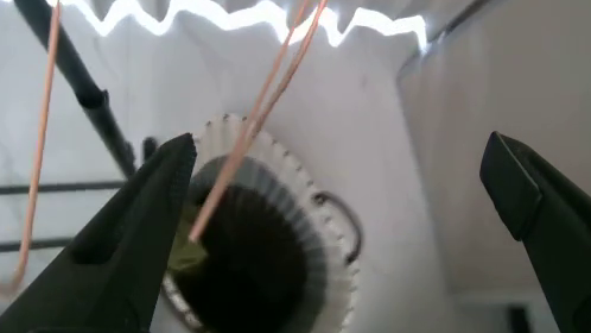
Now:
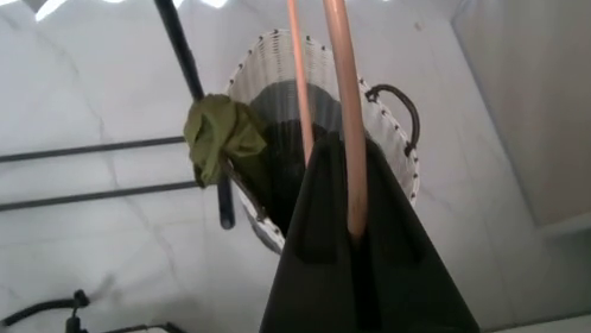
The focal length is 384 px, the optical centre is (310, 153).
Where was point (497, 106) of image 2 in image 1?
[429, 173]
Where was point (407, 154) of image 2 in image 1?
[348, 265]
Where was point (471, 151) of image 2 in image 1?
[400, 214]
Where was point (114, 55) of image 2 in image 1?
[30, 77]
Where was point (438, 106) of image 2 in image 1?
[375, 166]
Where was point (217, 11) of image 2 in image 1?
[158, 39]
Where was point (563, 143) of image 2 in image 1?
[481, 225]
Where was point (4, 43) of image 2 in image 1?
out of view
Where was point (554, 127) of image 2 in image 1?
[476, 209]
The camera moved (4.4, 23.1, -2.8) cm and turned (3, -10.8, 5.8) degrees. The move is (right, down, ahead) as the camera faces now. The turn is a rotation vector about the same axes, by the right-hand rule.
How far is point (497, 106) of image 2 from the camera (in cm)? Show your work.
In image 1: (429, 173)
Lens distortion: small
Without the rotation = (429, 173) rotated by (-3, 10.8, -5.8) degrees = (517, 179)
Shift in y = 179 − 106 = 73 px
Pixels from centre = 179 − 153 = 26 px
Depth = (focal length × move down − pixels from centre × move ahead) ÷ shift = (384 × 23.1 − 26 × (-2.8)) ÷ 73 = (8870.4 − (-72.8)) ÷ 73 = 8943.2 ÷ 73 = 122.5 cm
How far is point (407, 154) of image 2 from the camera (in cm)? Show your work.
In image 1: (348, 265)
Lens distortion: small
Without the rotation = (348, 265) rotated by (-3, 10.8, -5.8) degrees = (438, 284)
Shift in y = 284 − 154 = 130 px
Pixels from centre = 284 − 153 = 131 px
Depth = (focal length × move down − pixels from centre × move ahead) ÷ shift = (384 × 23.1 − 131 × (-2.8)) ÷ 130 = (8870.4 − (-366.8)) ÷ 130 = 9237.2 ÷ 130 = 71.1 cm
